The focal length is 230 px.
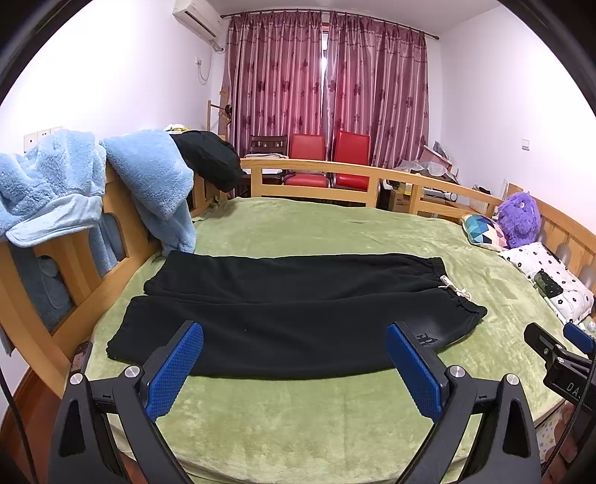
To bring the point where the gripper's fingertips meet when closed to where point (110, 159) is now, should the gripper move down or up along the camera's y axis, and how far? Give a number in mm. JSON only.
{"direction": "up", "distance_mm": 305}

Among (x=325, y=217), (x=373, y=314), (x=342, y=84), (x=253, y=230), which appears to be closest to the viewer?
(x=373, y=314)

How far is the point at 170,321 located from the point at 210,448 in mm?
288

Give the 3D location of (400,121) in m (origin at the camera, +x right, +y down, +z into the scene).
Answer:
(1.195, -1.550, 2.041)

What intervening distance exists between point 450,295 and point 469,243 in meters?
0.661

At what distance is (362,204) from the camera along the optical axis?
125.7 cm

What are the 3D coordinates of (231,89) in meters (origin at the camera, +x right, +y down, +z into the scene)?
(-0.701, -1.908, 1.991)

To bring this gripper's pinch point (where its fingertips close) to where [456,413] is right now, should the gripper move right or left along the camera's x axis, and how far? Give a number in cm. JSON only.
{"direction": "right", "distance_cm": 5.1}

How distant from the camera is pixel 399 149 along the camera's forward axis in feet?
7.263

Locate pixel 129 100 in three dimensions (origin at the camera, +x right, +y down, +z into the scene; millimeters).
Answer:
(-1059, -1020, 911)

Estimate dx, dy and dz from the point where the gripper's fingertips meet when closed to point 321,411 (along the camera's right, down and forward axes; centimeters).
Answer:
(4.4, 21.2, 18.0)

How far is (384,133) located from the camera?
2.134 m

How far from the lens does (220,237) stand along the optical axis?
85.9cm

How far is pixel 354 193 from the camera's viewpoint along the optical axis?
1200 mm

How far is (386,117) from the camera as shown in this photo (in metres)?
2.037

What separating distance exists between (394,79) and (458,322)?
2633mm

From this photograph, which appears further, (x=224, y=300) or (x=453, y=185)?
(x=453, y=185)

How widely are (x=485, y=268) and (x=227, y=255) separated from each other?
3.456ft

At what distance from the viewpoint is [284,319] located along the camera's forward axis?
47.6 centimetres

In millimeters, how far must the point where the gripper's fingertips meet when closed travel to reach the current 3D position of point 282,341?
333

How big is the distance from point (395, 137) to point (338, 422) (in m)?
2.692

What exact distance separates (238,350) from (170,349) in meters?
0.354

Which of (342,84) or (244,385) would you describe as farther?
(342,84)

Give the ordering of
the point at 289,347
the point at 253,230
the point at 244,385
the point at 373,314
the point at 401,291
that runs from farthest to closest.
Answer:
the point at 253,230
the point at 401,291
the point at 373,314
the point at 289,347
the point at 244,385

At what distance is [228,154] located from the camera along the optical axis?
34.34 inches

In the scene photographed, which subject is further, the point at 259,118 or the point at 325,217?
the point at 259,118

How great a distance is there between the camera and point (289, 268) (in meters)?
0.663
